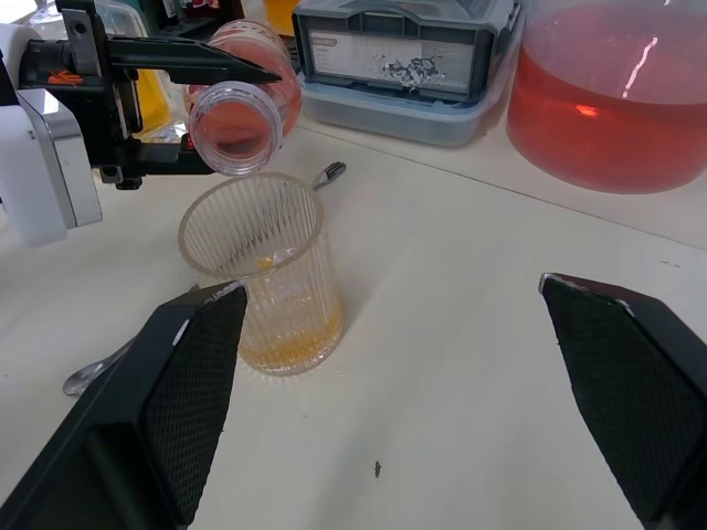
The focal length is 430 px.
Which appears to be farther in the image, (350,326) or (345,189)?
(345,189)

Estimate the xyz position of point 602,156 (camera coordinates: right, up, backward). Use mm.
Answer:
(175, 75, -303)

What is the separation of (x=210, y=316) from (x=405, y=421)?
177 mm

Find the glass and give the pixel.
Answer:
(265, 276)

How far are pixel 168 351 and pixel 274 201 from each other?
6.32 inches

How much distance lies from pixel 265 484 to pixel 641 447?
188 millimetres

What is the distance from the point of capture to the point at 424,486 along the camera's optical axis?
0.208 m

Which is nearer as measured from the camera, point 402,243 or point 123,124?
point 123,124

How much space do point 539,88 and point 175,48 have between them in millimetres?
242

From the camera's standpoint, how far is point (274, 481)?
0.700 feet

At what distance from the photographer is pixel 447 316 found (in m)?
0.270

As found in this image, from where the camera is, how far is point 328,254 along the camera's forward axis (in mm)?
213

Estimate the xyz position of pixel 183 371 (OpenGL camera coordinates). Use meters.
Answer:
(-0.027, -0.017, -0.068)

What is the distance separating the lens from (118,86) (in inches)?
8.01

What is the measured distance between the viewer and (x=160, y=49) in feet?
0.642

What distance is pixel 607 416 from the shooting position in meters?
0.078

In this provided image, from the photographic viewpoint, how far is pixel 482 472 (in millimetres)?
211

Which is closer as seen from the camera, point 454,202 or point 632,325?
point 632,325
